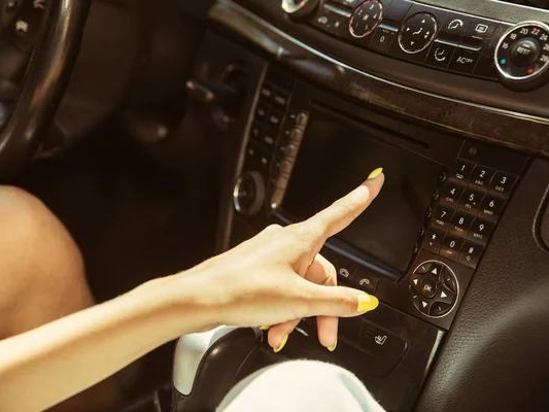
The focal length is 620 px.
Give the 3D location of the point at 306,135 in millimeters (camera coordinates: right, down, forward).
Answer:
(39, -87, 762)

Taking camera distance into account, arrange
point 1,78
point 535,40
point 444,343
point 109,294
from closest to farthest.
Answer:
point 535,40
point 444,343
point 1,78
point 109,294

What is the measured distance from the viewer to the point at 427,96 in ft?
2.08

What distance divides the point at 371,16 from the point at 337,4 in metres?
0.05

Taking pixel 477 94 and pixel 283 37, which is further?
pixel 283 37

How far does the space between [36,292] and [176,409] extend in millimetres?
232

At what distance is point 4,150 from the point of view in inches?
30.7

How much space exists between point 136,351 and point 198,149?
60 cm

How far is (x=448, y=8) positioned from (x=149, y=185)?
70 centimetres

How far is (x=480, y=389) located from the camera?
668 millimetres

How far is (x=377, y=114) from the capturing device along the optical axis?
2.24ft

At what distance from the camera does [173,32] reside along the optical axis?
987 millimetres

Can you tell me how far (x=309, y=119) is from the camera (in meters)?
0.75

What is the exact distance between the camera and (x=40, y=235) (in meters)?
0.78

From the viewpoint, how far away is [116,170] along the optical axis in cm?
121

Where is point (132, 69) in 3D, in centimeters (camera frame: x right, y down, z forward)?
(-23, -22, 100)

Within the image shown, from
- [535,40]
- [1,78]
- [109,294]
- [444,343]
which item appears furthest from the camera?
[109,294]

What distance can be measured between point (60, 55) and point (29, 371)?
40cm

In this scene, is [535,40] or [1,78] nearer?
[535,40]

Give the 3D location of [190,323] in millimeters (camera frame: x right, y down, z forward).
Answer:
(-69, 97, 510)

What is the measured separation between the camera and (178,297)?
0.50 metres

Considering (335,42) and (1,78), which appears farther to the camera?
(1,78)

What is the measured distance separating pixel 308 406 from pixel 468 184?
272 mm
